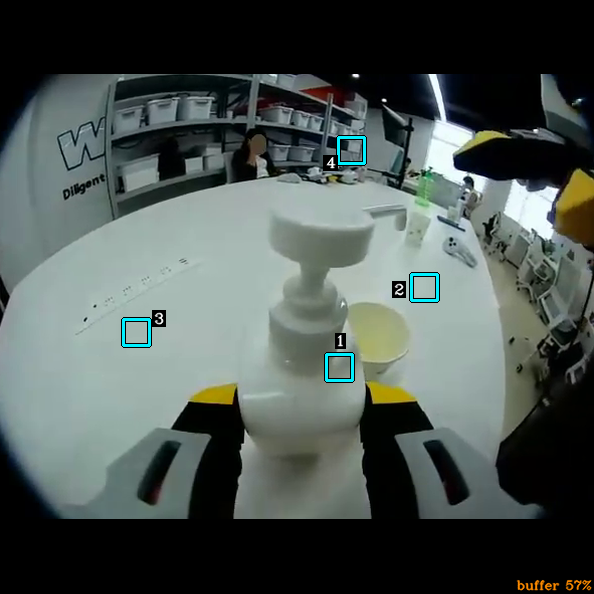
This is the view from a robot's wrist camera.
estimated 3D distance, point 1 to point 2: 37.2 cm
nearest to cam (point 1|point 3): point 1
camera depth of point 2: 37.7 cm
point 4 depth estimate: 357.3 cm
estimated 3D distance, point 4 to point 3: 476.2 cm
